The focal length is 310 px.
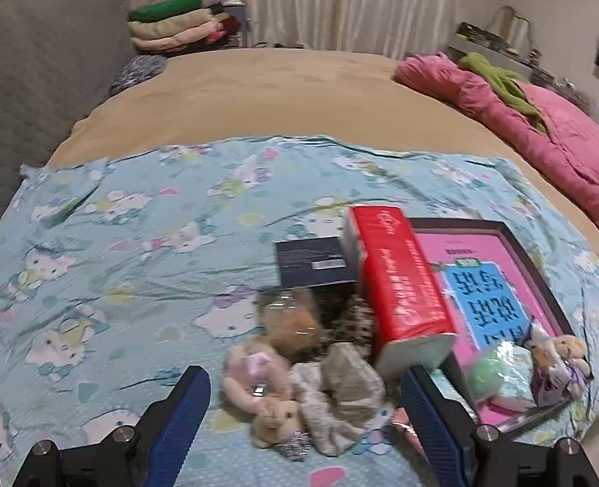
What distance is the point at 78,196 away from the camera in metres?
0.468

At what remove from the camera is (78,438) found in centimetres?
20.6

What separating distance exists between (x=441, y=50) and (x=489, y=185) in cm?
295.2

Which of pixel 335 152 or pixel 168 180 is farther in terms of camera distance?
pixel 335 152

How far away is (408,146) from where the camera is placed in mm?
679

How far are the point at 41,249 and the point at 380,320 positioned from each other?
0.493 metres

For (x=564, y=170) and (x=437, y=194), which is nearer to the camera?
(x=437, y=194)

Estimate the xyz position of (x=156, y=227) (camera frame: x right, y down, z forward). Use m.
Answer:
(-0.214, -0.029, 0.435)

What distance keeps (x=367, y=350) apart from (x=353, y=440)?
0.269ft

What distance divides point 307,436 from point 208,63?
147.7 cm

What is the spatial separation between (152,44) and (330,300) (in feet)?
6.034

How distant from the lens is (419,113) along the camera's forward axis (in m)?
0.868

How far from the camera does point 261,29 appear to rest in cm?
223.6

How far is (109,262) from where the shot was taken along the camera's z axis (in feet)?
1.238

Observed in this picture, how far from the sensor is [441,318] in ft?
0.810

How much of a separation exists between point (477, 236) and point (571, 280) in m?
0.218

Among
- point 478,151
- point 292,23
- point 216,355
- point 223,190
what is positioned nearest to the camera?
point 216,355

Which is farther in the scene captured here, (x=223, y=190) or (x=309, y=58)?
(x=309, y=58)

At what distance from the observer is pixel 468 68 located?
93.6cm

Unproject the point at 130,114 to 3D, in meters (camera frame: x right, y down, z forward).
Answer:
(-0.496, -0.399, 0.770)

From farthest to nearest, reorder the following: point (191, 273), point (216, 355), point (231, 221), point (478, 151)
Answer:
point (478, 151) > point (231, 221) > point (191, 273) > point (216, 355)

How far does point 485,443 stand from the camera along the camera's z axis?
0.060 meters

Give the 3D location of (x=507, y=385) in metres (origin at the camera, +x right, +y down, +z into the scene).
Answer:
(0.222, 0.143, 0.250)
